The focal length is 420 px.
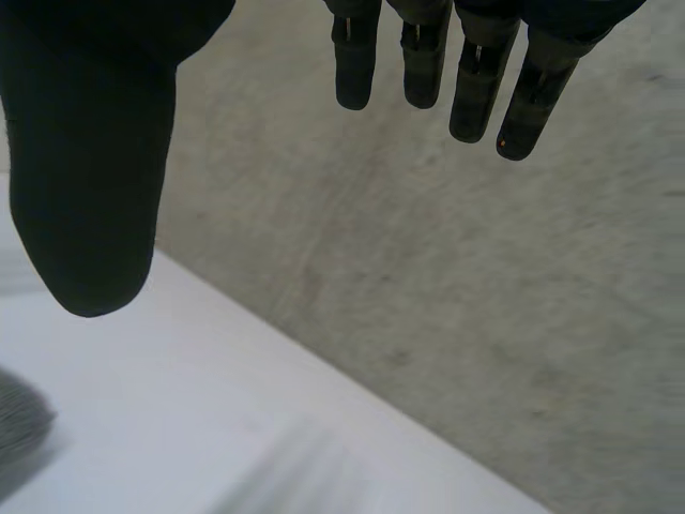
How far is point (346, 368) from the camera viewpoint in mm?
674

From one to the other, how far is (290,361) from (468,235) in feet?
1.064

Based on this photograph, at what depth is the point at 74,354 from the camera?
0.471 meters

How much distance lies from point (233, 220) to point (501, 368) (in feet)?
1.600

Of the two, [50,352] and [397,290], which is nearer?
[50,352]

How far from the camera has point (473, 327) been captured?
2.010ft

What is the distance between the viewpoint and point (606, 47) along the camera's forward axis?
0.541m

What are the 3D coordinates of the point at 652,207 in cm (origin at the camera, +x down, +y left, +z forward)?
(-5.9, -40.1, 53.4)

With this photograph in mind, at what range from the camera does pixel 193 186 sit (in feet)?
2.471

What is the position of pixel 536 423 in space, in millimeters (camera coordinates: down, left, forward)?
(240, -280, 591)

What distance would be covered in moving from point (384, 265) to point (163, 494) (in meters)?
0.409

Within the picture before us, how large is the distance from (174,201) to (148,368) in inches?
14.17

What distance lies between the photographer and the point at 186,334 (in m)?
0.590

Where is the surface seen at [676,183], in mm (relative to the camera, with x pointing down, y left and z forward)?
(-88, -424, 524)

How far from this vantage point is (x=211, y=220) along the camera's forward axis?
0.745m

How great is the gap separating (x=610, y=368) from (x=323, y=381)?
0.394 m

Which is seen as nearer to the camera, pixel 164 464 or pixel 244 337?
pixel 164 464

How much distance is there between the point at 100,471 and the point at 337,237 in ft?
1.405

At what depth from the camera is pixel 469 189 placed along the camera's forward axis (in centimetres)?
60.7

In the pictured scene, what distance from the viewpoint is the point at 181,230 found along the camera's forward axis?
2.509 feet

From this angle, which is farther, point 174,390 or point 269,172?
point 269,172
